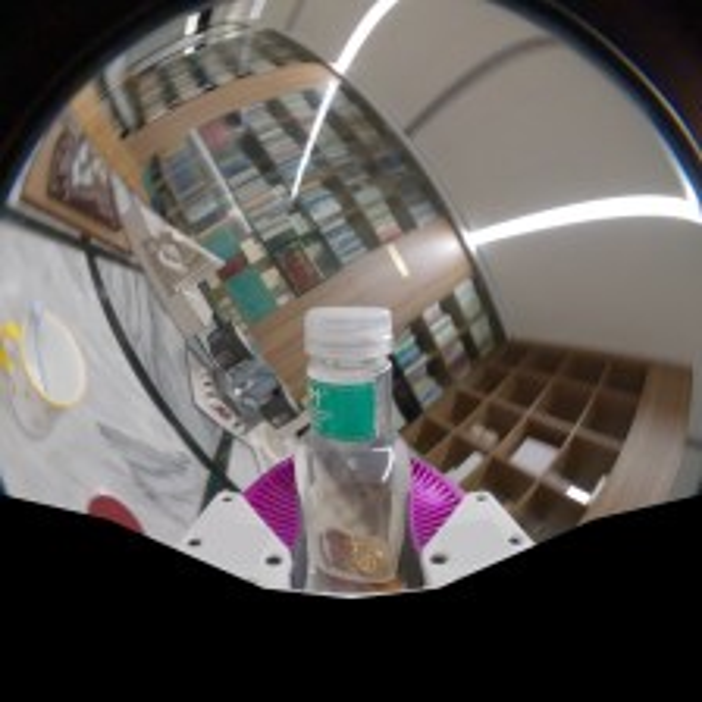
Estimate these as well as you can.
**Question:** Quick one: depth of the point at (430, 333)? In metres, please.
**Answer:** 2.74

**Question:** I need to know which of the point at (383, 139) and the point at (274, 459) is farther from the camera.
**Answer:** point at (383, 139)

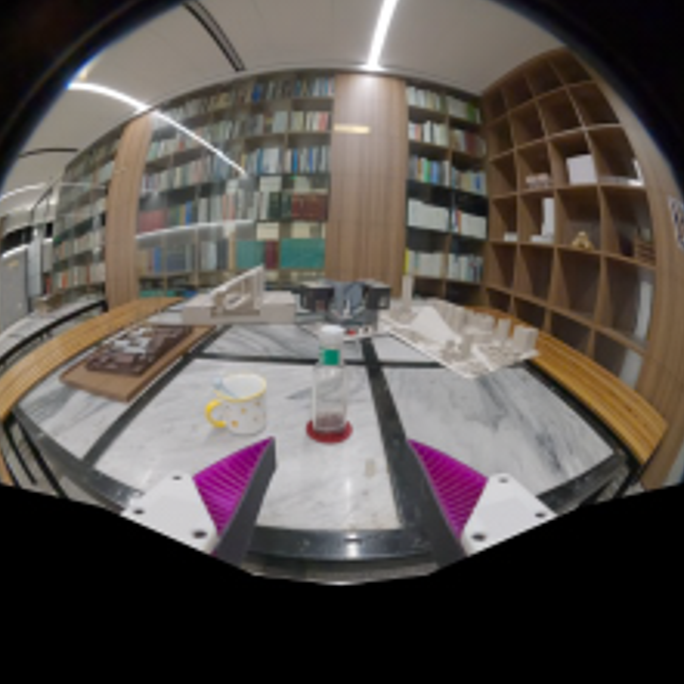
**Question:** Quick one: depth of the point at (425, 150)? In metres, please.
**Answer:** 2.22

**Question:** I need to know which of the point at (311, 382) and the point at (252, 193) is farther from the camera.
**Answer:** point at (252, 193)

